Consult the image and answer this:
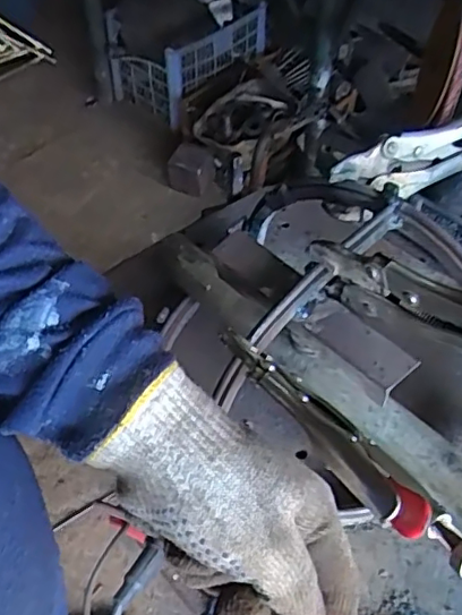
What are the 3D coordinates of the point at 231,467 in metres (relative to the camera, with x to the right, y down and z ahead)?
(0.000, 0.068, 0.268)

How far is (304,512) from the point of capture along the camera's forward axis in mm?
280

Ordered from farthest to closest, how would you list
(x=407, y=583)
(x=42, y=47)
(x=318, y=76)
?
(x=42, y=47) → (x=318, y=76) → (x=407, y=583)

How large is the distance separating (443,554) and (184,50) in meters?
1.806

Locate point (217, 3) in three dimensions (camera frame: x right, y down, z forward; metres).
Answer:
(-0.042, -1.000, 2.204)

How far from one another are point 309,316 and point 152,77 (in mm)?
1791

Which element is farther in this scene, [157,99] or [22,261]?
[157,99]

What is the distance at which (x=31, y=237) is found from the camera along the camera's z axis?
0.294 m

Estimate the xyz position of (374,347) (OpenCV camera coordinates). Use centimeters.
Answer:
(8.1, 2.3, 35.8)

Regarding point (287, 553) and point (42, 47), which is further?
point (42, 47)

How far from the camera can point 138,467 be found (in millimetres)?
276

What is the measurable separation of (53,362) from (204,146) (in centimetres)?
161.8

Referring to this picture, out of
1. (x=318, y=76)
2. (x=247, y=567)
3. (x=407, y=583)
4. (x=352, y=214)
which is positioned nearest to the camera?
(x=247, y=567)

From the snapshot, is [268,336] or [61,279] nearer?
[61,279]

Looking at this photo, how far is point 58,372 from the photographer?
27.0cm

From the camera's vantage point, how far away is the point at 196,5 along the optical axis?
7.245ft

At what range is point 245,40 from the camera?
2179 mm

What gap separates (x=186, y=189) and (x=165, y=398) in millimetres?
1642

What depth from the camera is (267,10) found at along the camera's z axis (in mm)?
2078

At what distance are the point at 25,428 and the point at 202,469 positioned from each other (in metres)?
0.085

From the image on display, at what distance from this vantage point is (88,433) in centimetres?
27.4

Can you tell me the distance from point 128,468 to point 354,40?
80.37 inches

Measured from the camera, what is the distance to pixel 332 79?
2.109 meters
